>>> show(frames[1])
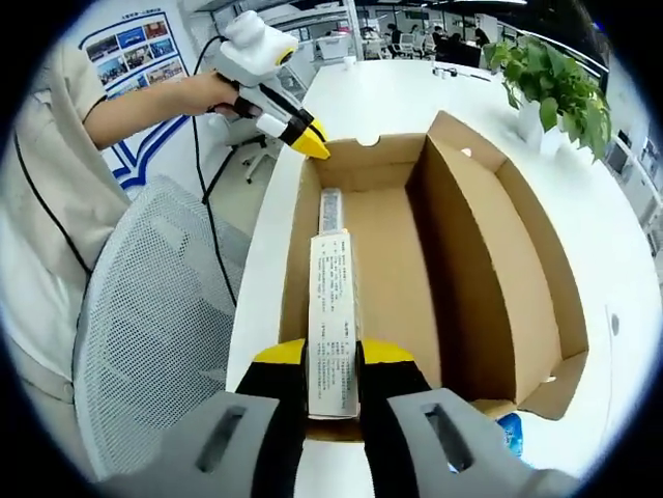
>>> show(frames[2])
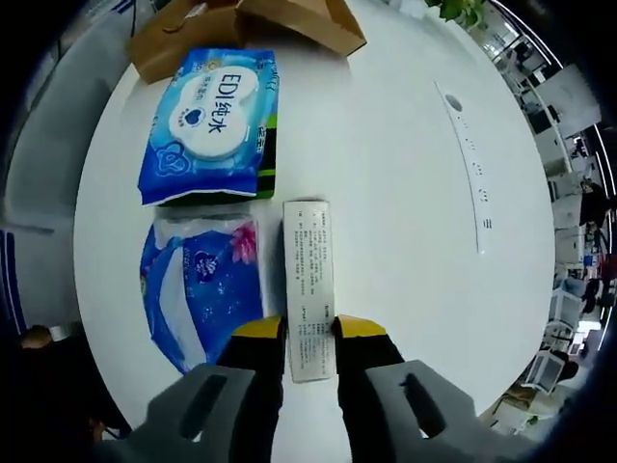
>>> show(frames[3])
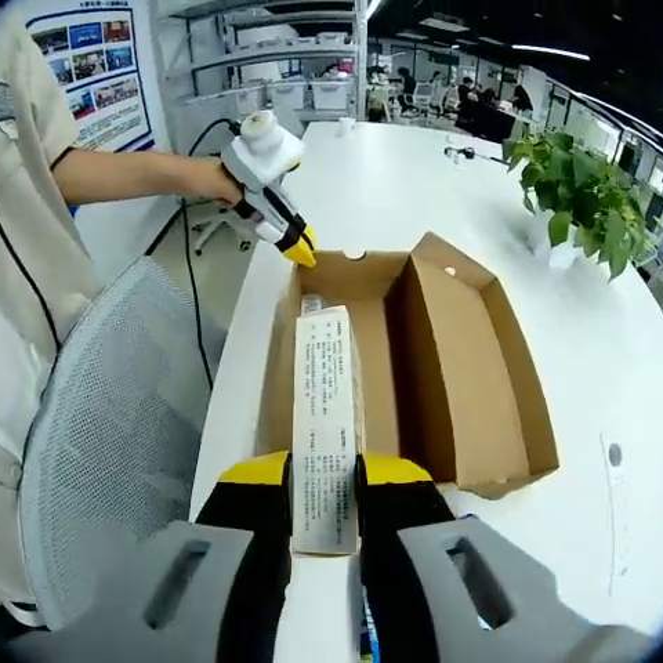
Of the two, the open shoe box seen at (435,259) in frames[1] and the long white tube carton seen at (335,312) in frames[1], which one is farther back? the open shoe box
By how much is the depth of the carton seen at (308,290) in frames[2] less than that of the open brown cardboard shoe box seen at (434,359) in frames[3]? 164 mm
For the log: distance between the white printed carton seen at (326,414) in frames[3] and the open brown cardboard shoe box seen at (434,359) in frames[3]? 191 mm
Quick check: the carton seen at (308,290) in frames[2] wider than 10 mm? yes
